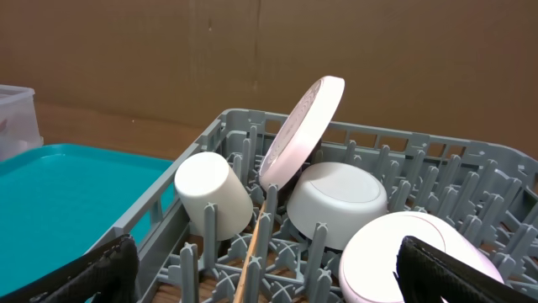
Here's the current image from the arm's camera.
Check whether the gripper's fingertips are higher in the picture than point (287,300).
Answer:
yes
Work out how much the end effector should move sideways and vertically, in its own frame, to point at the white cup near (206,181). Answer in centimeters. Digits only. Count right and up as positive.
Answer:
(-6.0, -6.7)
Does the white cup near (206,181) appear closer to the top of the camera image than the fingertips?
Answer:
yes
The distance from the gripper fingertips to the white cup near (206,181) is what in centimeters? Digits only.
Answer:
18.1
